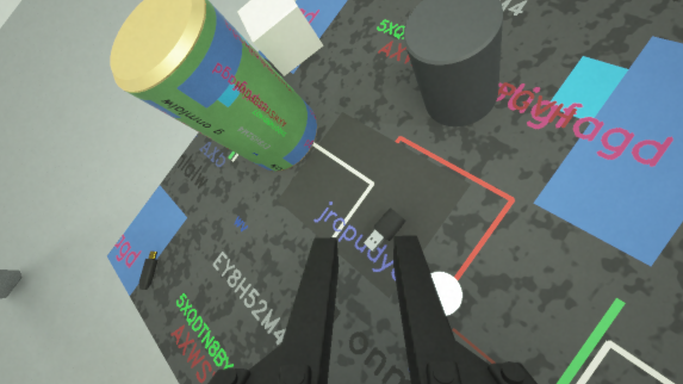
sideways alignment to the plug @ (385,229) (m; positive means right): +0.014
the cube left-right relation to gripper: left
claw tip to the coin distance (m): 0.086
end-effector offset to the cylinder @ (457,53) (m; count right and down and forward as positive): +0.046, -0.071, +0.067
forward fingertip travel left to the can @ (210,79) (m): 0.072
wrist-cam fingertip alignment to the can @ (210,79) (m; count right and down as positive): -0.081, -0.058
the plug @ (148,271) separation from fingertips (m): 0.248
